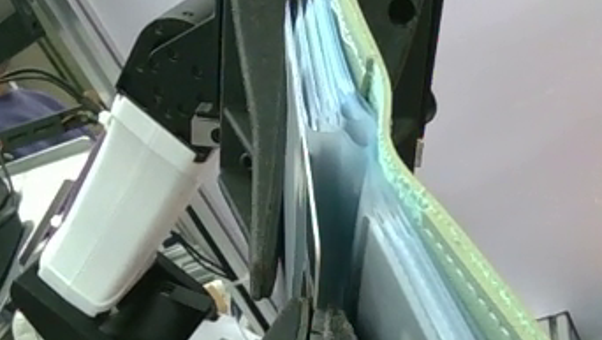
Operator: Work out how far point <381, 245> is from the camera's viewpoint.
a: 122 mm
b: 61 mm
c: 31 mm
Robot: a
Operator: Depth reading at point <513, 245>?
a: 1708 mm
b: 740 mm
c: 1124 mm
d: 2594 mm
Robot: b
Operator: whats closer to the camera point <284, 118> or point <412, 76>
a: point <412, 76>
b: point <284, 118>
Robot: b
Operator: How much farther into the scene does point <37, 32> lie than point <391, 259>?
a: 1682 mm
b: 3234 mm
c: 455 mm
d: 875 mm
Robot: c
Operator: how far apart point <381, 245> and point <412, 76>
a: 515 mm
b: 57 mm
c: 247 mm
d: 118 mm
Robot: d
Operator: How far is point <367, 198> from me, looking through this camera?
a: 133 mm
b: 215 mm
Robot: a
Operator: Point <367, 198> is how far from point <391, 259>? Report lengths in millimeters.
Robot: 18 mm
